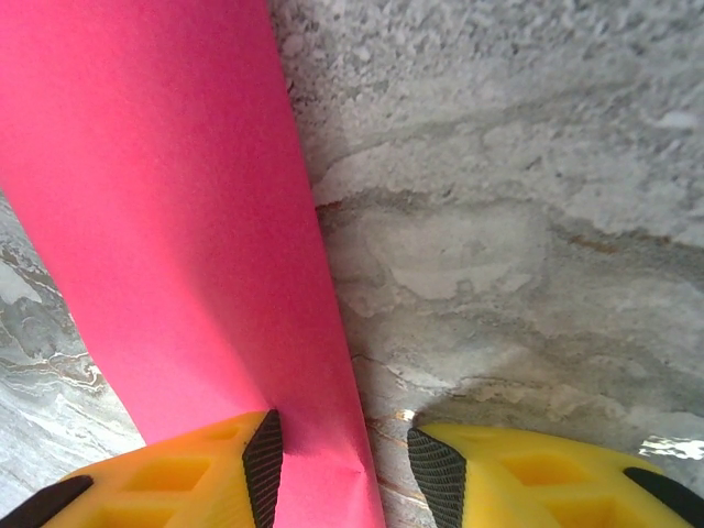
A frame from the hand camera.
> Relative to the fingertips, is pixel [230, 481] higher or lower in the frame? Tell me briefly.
Pixel [230, 481] is lower in the frame.
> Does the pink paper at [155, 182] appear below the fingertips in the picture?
No.
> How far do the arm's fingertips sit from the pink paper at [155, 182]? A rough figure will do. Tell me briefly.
The gap is 6 centimeters.
